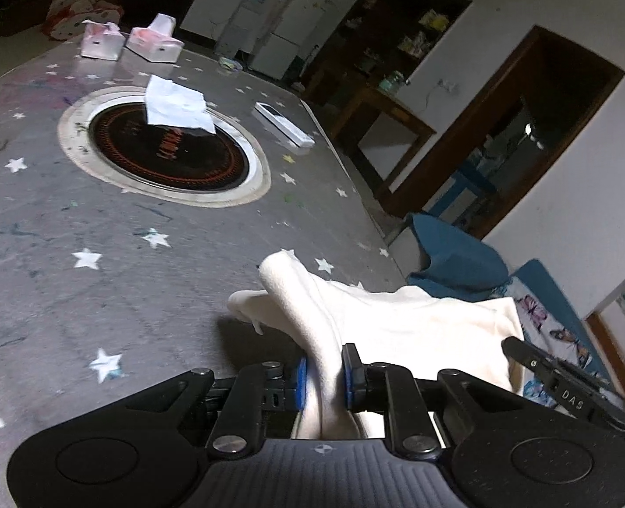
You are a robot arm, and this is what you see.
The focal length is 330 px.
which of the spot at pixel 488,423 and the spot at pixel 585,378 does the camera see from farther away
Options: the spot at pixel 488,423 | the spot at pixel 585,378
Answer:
the spot at pixel 585,378
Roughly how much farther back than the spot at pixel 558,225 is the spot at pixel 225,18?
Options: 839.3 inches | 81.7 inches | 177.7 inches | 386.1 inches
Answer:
81.7 inches
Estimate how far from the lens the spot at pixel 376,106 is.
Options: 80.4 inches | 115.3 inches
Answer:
80.4 inches
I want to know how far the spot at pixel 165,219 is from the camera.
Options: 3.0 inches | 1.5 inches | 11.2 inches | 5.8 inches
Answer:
11.2 inches
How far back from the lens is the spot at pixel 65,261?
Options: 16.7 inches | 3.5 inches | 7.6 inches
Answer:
7.6 inches
